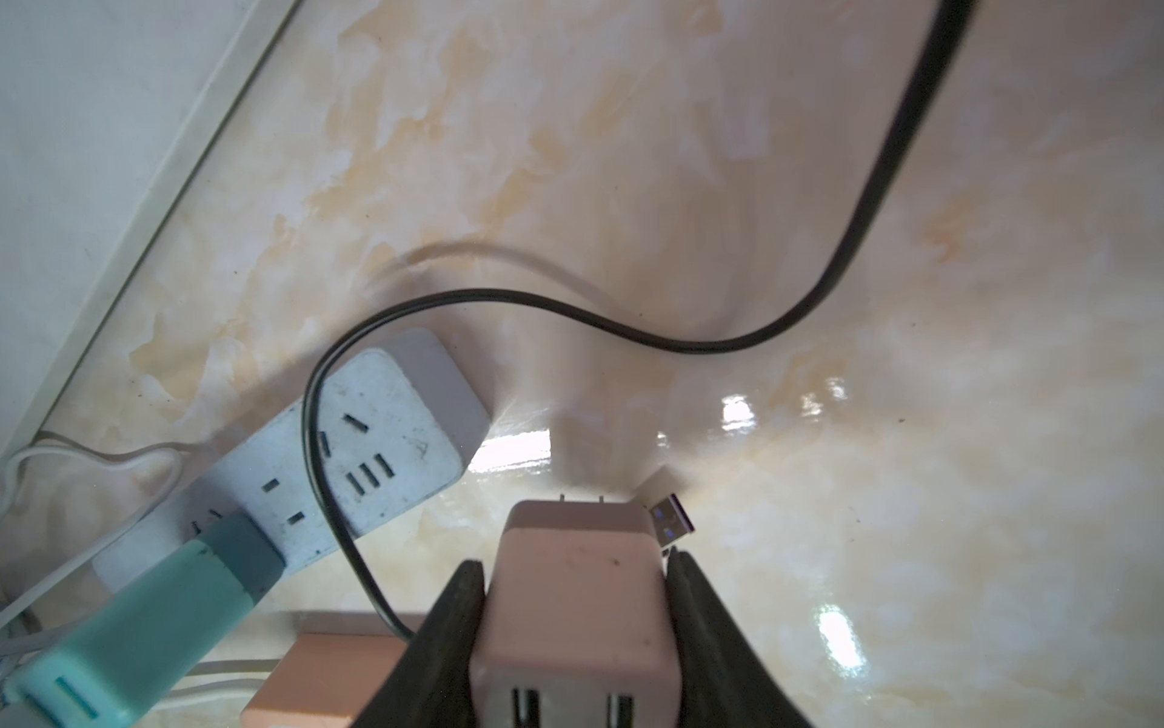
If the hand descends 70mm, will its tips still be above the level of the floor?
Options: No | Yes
No

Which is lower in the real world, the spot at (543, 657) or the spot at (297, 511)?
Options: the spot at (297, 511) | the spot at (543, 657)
the spot at (297, 511)

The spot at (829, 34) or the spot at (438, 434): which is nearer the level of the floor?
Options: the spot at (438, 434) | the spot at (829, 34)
the spot at (829, 34)

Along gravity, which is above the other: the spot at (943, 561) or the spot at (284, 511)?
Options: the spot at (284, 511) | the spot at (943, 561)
the spot at (284, 511)

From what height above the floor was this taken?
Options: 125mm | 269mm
125mm

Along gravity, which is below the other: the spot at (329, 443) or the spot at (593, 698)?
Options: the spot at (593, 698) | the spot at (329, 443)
the spot at (329, 443)

